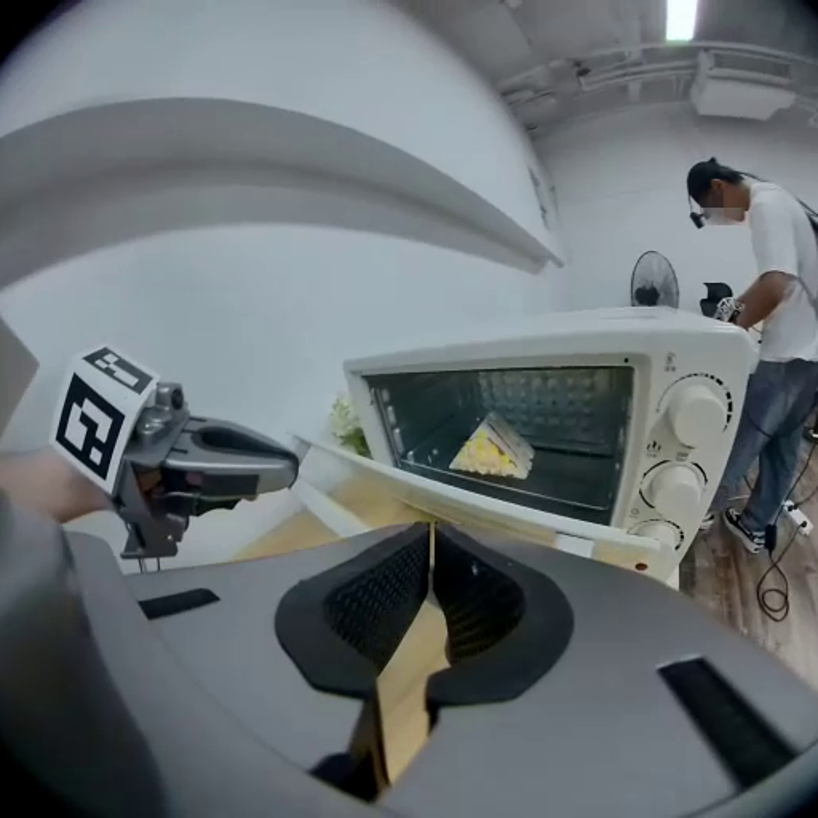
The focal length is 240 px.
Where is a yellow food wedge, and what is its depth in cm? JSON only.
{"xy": [494, 449], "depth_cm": 28.2}
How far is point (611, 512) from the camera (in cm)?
19.3
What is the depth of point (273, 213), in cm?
37.1
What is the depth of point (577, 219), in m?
1.935
